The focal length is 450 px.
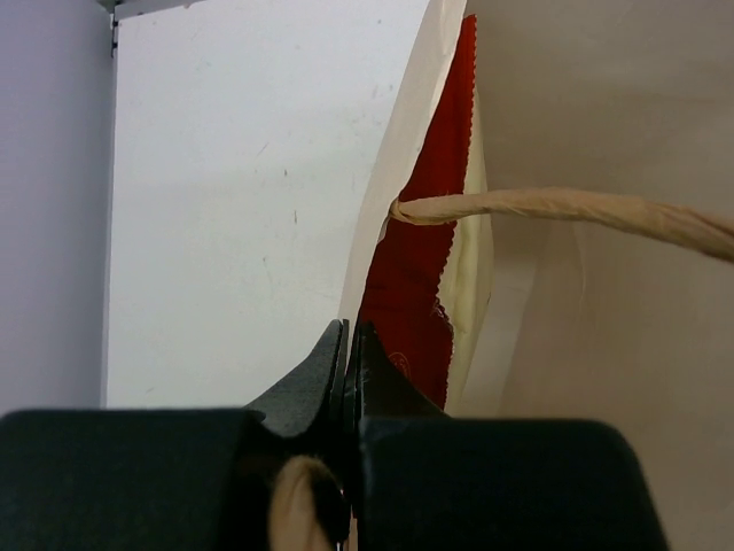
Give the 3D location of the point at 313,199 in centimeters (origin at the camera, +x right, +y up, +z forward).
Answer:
(-6.0, 7.9, 44.1)

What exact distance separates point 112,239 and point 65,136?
0.127 m

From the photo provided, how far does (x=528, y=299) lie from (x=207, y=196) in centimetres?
33.5

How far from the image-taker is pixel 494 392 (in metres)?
0.386

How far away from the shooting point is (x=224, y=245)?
453 millimetres

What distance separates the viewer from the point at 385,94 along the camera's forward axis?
442mm

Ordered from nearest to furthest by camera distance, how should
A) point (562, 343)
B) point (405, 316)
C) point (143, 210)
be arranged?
point (405, 316), point (562, 343), point (143, 210)

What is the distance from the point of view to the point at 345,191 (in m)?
0.435

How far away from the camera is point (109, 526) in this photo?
0.106ft

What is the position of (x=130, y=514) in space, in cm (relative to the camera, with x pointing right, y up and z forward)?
(-1.8, -1.8, 3.3)

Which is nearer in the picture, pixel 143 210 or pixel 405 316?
pixel 405 316

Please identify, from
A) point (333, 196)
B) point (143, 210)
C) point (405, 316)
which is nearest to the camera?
point (405, 316)

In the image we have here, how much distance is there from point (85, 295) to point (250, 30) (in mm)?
343

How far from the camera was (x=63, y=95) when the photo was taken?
1.603 ft

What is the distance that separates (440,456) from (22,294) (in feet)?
1.697

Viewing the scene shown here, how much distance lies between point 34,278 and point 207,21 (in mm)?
331

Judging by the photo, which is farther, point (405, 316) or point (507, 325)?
point (507, 325)

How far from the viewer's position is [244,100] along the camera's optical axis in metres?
0.474

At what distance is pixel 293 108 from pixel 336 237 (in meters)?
0.148

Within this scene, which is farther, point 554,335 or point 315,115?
point 315,115

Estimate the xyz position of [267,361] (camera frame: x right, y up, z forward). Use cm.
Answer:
(-10.1, -7.8, 42.5)

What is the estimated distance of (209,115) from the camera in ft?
1.576

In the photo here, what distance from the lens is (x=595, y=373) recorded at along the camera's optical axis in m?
0.370
